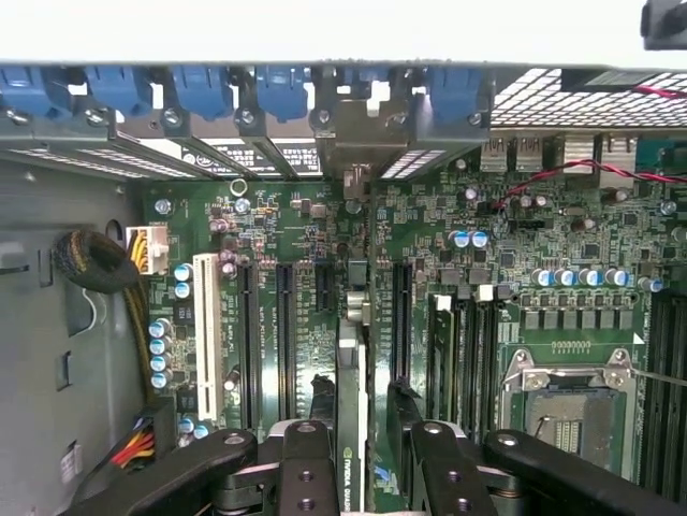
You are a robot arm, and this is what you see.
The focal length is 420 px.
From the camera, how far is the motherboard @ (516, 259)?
22.7 cm
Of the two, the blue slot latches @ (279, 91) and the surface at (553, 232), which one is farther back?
The surface at (553, 232)
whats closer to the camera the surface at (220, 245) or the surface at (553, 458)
The surface at (553, 458)
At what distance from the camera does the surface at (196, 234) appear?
22.3 cm
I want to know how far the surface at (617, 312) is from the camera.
22.9 cm
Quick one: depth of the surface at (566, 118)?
17.4 cm
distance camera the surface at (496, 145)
20.5 cm
